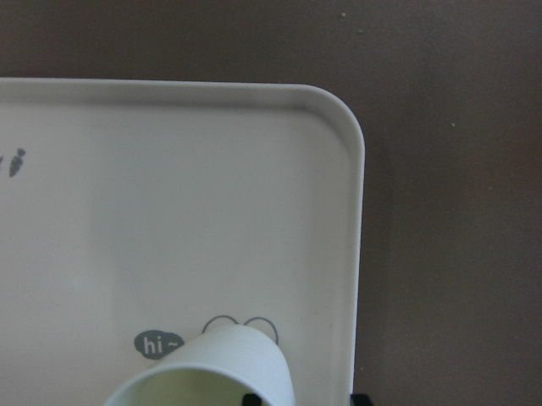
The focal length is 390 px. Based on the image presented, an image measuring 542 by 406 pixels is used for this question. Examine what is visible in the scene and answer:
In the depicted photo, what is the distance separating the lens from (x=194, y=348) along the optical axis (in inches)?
7.72

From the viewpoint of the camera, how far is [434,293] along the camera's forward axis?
8.00 inches

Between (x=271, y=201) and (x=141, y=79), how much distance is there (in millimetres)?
102

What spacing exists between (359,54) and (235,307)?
0.498 ft

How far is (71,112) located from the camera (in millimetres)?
223

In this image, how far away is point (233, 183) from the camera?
0.21m

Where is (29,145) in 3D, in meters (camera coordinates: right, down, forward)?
(-0.140, -0.033, 0.225)

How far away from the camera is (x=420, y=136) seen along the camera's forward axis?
0.676ft

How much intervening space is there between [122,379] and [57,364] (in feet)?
0.13

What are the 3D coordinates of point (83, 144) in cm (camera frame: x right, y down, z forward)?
(-10.7, -3.3, 22.2)

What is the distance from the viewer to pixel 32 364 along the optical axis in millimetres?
221

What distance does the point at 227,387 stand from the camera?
0.21 m

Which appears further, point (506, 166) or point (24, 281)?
point (24, 281)

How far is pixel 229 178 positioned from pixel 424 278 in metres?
0.12

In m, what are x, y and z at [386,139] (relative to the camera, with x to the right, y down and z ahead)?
(0.061, -0.033, 0.208)

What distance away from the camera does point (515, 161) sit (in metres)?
0.20

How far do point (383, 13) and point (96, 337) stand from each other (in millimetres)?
237

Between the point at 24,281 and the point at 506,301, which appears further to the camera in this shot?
the point at 24,281

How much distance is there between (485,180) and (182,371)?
0.19 meters

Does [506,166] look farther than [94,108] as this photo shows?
No

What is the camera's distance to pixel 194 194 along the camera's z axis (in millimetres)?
215
